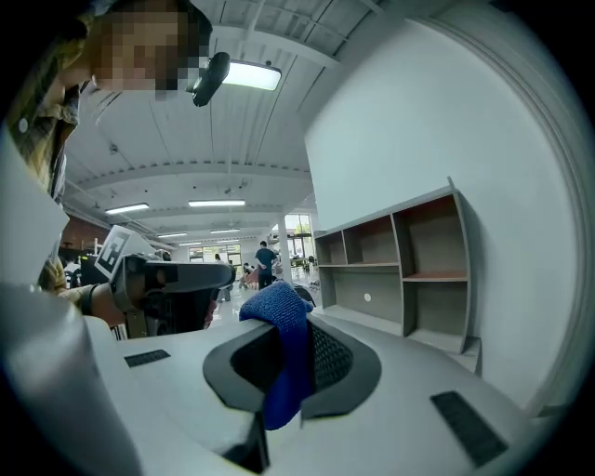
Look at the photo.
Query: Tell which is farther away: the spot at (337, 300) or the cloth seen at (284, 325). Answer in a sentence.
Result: Comparing the spot at (337, 300) with the cloth seen at (284, 325), the object at greater depth is the spot at (337, 300).
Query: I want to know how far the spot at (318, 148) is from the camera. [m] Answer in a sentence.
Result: The spot at (318, 148) lies at roughly 1.16 m from the camera.
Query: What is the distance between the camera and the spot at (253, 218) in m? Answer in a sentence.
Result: The spot at (253, 218) is at a depth of 4.51 m.
